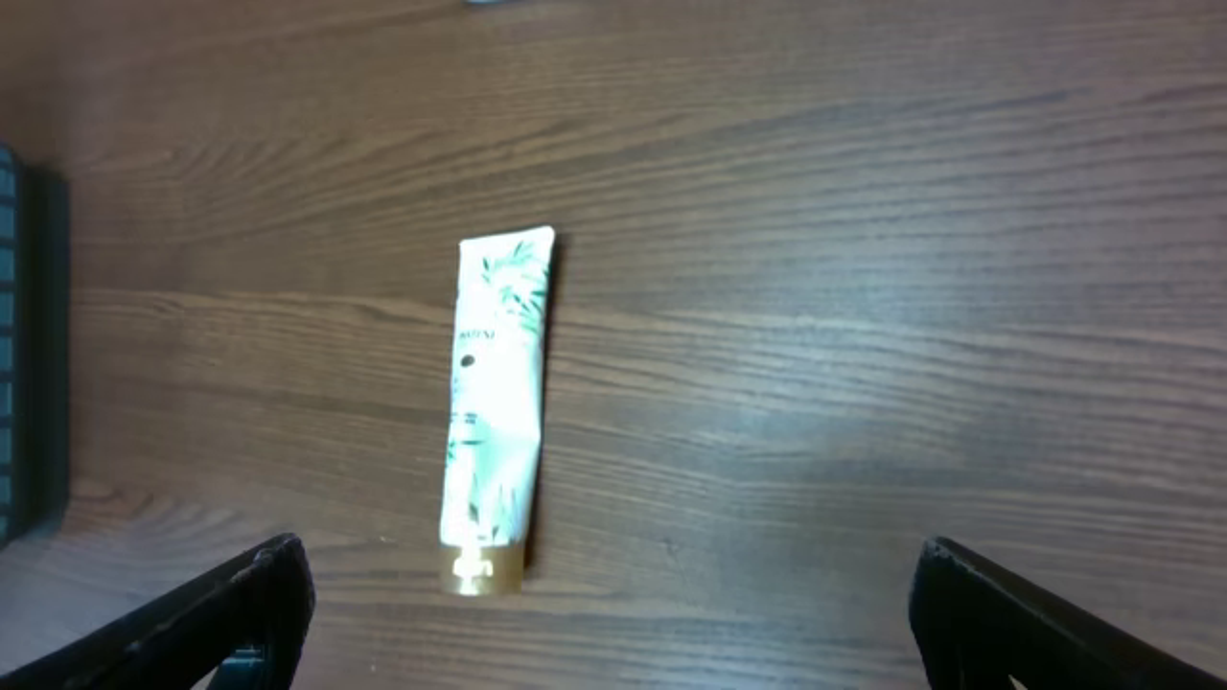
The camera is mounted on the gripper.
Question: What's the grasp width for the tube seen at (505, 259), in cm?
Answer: 5.3 cm

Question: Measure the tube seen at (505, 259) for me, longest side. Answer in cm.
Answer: 20.9 cm

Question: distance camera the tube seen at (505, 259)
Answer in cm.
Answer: 37.8 cm

